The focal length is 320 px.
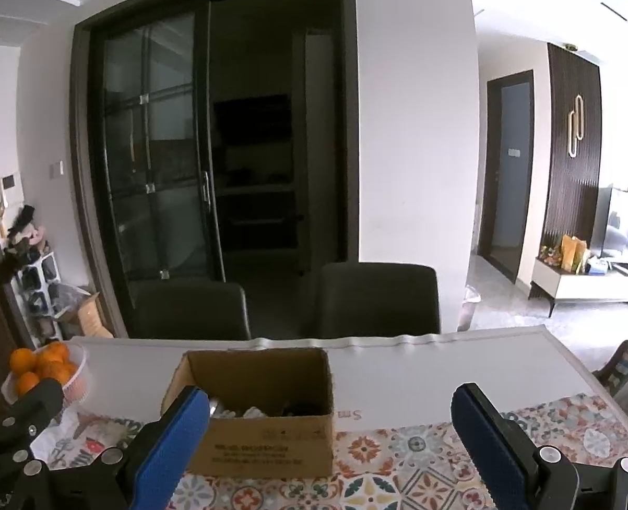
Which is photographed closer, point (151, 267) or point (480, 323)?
point (151, 267)

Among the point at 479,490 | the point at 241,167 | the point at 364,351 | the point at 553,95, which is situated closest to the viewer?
the point at 479,490

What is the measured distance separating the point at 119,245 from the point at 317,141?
1299 millimetres

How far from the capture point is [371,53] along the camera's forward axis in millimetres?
1270

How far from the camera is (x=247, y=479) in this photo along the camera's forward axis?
0.403 metres

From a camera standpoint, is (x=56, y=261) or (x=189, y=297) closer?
(x=189, y=297)

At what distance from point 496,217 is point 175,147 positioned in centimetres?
344.9

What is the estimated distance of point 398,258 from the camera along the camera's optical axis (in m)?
1.598

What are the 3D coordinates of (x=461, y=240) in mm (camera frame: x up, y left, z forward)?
(93, -765, 1562)

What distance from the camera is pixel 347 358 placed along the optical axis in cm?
69.9

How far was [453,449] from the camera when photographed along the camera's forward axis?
42.7 cm

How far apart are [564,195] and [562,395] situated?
8.082ft

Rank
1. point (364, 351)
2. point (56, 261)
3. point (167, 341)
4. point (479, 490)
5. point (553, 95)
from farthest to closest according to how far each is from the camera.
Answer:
point (553, 95)
point (56, 261)
point (167, 341)
point (364, 351)
point (479, 490)

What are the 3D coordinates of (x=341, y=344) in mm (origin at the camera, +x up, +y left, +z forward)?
(-215, -65, 751)

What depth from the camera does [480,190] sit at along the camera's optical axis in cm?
332.8

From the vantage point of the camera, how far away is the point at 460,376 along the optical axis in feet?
1.993

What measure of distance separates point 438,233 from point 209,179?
1.199 metres

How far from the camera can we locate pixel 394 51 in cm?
126.3

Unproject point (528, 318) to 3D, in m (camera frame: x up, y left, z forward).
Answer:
(-0.461, -1.735, 2.158)

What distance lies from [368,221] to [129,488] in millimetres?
1527

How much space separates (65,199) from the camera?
1487 mm

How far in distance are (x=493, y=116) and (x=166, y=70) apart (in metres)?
3.323

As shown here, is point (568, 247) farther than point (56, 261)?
Yes
